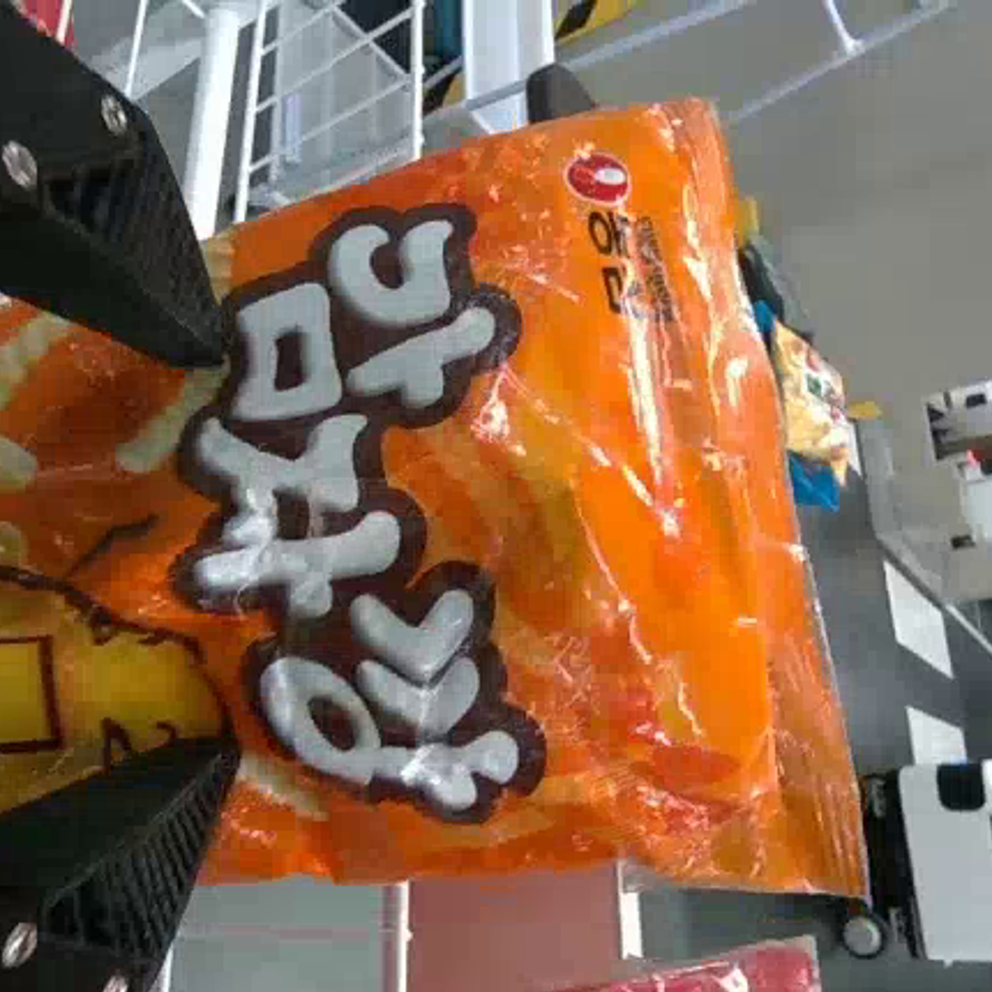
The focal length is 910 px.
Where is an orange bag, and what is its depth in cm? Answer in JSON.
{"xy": [624, 506], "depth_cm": 14.7}
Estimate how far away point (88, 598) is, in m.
0.16
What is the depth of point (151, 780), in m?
0.14
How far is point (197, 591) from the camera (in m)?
0.15
